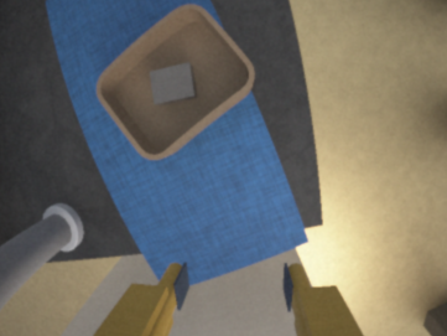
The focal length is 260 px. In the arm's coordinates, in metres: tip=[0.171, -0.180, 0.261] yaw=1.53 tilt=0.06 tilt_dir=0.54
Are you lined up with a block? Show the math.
Block: at (174, 85)
Spot straight below the gripper: (237, 191)
Gap right in the picture ~ -0.085 m
Gap up in the picture ~ 0.160 m
Picture right, in the arm's axes = (cos(yaw), sin(yaw)) = (cos(1.53), sin(1.53)) = (0.041, 0.999)
Picture up, in the arm's axes = (-sin(yaw), cos(yaw)) = (-0.999, 0.041)
Move = gap right * picture right + gap up * picture up = -0.085 * (0.041, 0.999) + 0.160 * (-0.999, 0.041) = (-0.163, -0.078) m
New position = tip + move = (0.171, -0.180) + (-0.163, -0.078) = (0.008, -0.258) m
Distance to move = sqrt((-0.163)**2 + (-0.078)**2) = 0.181 m
Lined up (within 0.02 m)? 0.181 >= 0.02, so no
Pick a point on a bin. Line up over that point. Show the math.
Bin: at (168, 49)
Spot straight below the gripper: (237, 191)
Gap right in the picture ~ -0.101 m
Gap up in the picture ~ 0.221 m
Picture right, in the arm's axes = (cos(yaw), sin(yaw)) = (cos(1.53), sin(1.53)) = (0.041, 0.999)
Picture up, in the arm's axes = (-sin(yaw), cos(yaw)) = (-0.999, 0.041)
Move = gap right * picture right + gap up * picture up = -0.101 * (0.041, 0.999) + 0.221 * (-0.999, 0.041) = (-0.225, -0.092) m
New position = tip + move = (0.171, -0.180) + (-0.225, -0.092) = (-0.054, -0.272) m
Distance to move = sqrt((-0.225)**2 + (-0.092)**2) = 0.243 m
Lined up before the move (within 0.02 m)? 0.243 >= 0.02, so no
